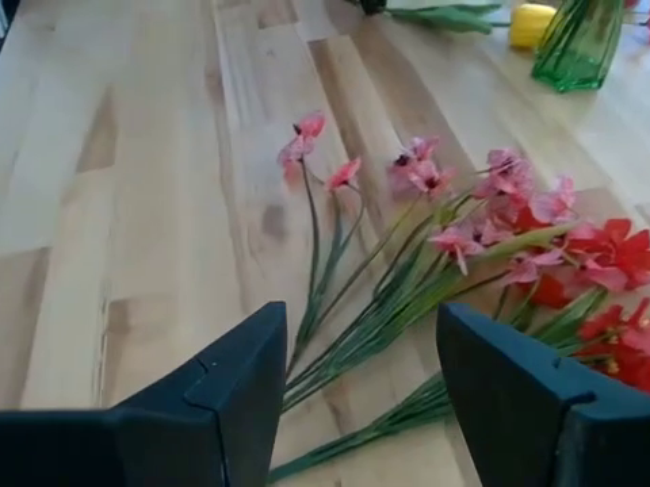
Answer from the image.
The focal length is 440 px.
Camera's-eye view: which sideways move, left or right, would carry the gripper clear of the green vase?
Left.

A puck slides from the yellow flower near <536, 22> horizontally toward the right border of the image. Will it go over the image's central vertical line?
No.

